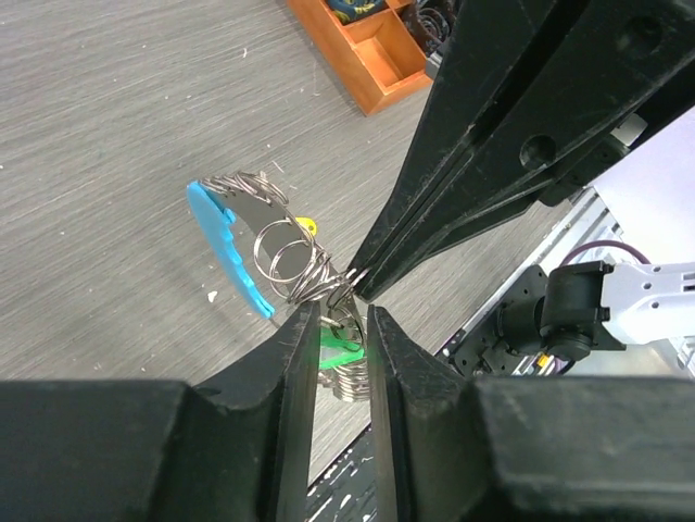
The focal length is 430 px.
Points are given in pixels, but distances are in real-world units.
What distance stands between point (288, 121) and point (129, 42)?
0.556 ft

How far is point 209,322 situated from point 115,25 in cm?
30.5

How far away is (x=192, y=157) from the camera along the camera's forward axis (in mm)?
414

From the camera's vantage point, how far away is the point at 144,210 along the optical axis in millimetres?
383

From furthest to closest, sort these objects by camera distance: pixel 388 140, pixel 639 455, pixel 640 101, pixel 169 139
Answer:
pixel 388 140 > pixel 169 139 > pixel 640 101 > pixel 639 455

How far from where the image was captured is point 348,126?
0.50 meters

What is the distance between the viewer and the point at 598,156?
13.2 cm

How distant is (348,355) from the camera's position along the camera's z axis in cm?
16.3

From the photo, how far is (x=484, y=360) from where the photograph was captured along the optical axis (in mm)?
486

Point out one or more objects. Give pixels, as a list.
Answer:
- keyring (224,246)

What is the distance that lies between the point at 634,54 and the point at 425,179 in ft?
0.19

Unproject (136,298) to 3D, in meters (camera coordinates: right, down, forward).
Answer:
(-0.181, 0.030, 0.362)

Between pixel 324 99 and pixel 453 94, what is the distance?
0.41 m

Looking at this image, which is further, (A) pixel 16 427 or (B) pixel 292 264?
(B) pixel 292 264

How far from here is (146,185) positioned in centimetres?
38.8

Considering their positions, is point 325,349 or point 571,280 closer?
point 325,349

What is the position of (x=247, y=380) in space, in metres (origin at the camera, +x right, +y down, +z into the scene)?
(-0.019, 0.022, 0.080)

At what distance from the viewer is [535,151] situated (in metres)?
0.11
